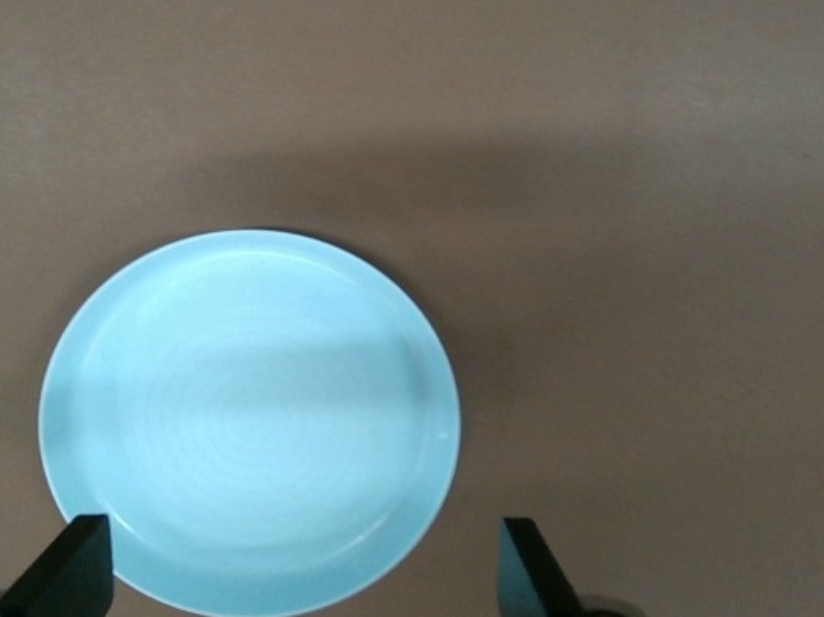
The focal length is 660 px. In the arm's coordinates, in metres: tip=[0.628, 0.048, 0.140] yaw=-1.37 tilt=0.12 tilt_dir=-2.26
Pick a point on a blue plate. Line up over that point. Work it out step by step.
Blue plate: at (248, 400)
Spot straight below the gripper: (300, 383)
Error right in the picture ≈ -0.024 m
Error up in the picture ≈ -0.007 m
Picture right, in the arm's axes = (cos(yaw), sin(yaw)) = (cos(-1.37), sin(-1.37)) = (0.199, -0.980)
Picture up, in the arm's axes = (-sin(yaw), cos(yaw)) = (0.980, 0.199)
Move = error right · picture right + error up · picture up = -0.024 · (0.199, -0.980) + (-0.007) · (0.980, 0.199) = (-0.012, 0.022) m
Goal = tip + move = (0.628, 0.048) + (-0.012, 0.022) = (0.616, 0.070) m
Length of the move = √((-0.012)² + 0.022²) = 0.025 m
Lined up before moving (within 0.02 m)? 0.025 ≥ 0.02, so no
